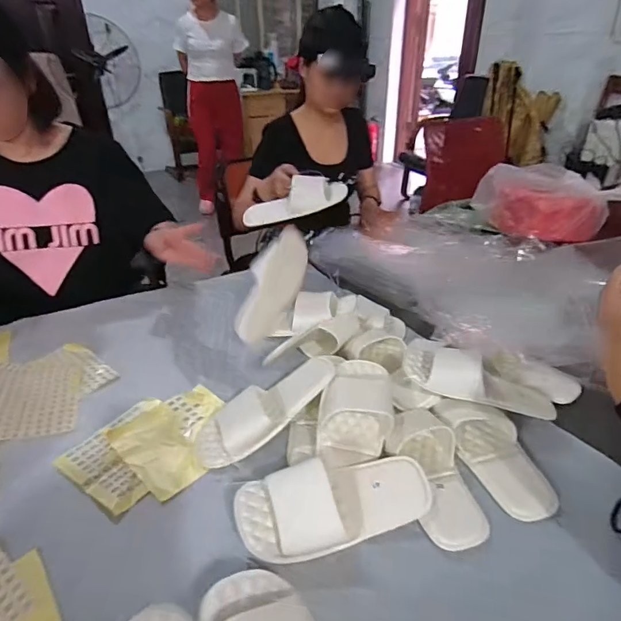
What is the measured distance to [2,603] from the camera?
18.67 inches

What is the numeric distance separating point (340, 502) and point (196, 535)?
0.605ft

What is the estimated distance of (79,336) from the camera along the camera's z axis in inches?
39.64

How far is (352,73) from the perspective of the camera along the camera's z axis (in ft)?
4.27

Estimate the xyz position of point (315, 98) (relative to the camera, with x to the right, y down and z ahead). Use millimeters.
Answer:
(14, -615, 1281)

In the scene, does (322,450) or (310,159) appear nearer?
(322,450)

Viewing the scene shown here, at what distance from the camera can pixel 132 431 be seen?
0.68m

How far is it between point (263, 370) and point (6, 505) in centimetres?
42.1

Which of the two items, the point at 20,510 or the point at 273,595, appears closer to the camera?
the point at 273,595

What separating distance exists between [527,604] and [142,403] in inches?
23.02

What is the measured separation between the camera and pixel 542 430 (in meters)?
0.69

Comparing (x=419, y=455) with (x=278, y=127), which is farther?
(x=278, y=127)

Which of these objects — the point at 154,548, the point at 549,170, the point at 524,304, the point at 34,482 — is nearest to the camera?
the point at 154,548

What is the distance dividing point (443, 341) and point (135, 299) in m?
0.69

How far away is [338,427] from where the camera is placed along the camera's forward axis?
0.62m

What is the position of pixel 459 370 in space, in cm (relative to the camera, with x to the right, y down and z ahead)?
(22.1, 8.8, 65.7)

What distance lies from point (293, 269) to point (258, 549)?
51.4 centimetres

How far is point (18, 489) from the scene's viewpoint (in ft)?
1.94

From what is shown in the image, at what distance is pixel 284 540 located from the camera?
0.50 meters

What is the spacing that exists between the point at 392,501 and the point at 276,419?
0.633 feet

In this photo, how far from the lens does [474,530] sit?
20.47 inches

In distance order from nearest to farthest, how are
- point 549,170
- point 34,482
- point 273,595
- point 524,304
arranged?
point 273,595 → point 34,482 → point 524,304 → point 549,170

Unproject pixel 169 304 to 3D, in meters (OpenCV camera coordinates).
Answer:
(-0.315, -0.013, 0.988)
